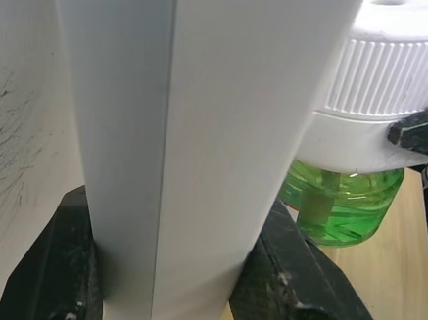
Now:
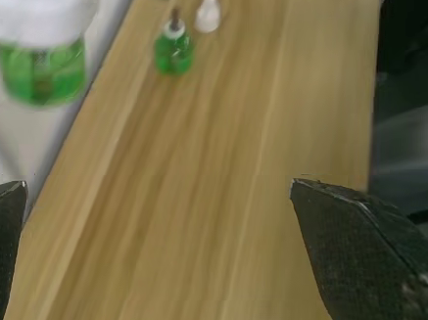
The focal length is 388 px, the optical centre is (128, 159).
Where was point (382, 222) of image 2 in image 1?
on the gripper
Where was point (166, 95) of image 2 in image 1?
hidden
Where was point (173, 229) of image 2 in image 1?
out of view
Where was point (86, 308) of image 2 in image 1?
out of view
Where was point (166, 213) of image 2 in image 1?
out of view
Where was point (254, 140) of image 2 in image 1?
out of view
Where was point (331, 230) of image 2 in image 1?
on the gripper
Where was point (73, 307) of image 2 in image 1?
out of view
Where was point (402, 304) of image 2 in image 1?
on the gripper
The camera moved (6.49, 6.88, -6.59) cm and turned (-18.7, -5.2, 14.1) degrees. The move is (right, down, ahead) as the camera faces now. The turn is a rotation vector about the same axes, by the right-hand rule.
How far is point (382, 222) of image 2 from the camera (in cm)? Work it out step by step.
Match in image 1: it moves with the camera, so can't triangulate
Estimated depth: about 7.1 cm
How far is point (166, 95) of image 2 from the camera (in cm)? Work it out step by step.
Match in image 1: hidden, so can't triangulate
Estimated depth: about 39.8 cm
